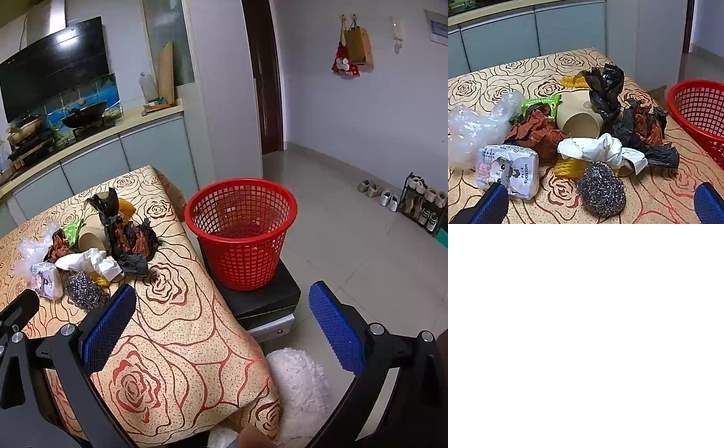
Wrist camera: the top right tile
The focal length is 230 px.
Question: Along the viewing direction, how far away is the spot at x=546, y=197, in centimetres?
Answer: Approximately 25.1 centimetres.

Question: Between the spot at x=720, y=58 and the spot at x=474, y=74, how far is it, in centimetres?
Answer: Straight line: 227.3 centimetres.

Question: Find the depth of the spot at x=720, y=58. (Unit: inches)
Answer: 80.3 inches or so.

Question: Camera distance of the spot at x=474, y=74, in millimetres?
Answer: About 539 millimetres.

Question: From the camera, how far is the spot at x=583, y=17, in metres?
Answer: 1.127 metres, roughly.

